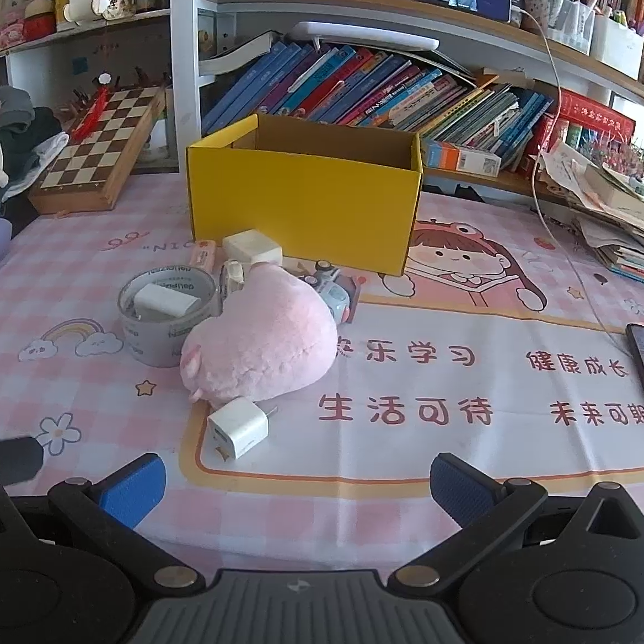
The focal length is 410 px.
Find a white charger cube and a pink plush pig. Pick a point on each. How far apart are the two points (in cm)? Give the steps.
White charger cube: at (239, 429), depth ≈ 24.2 cm
Pink plush pig: at (263, 339), depth ≈ 24.4 cm
Offset across the image ≈ 5.5 cm
Depth offset = 24.4 − 24.2 = 0.2 cm
Total distance = √(offset across the image² + depth offset²) = √(5.5² + 0.2²) = 5.5 cm
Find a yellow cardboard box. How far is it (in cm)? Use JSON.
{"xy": [304, 204], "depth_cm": 38.3}
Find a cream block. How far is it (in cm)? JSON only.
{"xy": [251, 247], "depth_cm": 39.0}
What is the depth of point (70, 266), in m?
0.416
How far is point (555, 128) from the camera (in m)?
0.582
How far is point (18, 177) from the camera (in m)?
0.481
